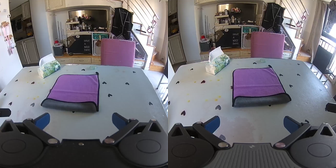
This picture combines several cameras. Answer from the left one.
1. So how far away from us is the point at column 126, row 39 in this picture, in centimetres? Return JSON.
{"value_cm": 184.7}
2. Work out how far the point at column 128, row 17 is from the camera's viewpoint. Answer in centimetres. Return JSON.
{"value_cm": 151.8}
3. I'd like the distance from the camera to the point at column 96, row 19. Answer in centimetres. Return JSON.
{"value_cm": 208.6}
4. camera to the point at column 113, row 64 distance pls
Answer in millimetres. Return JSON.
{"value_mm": 2052}
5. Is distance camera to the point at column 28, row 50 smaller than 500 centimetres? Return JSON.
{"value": true}
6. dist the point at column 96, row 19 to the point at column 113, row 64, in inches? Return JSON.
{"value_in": 51.0}
